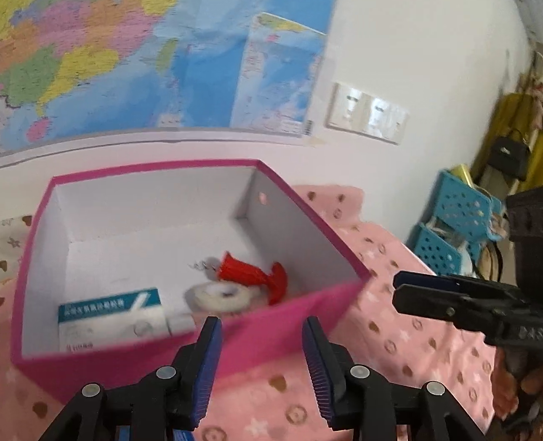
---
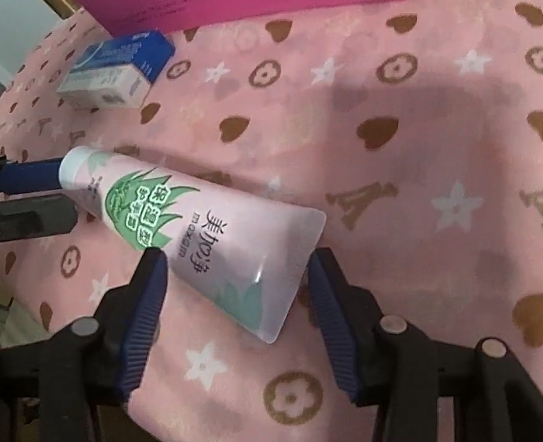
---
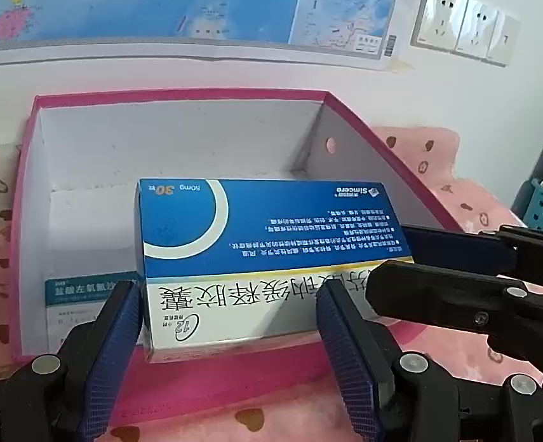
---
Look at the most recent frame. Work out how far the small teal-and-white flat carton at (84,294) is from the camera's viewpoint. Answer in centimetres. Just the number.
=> 25.4
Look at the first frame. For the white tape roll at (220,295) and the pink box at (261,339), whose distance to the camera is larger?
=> white tape roll
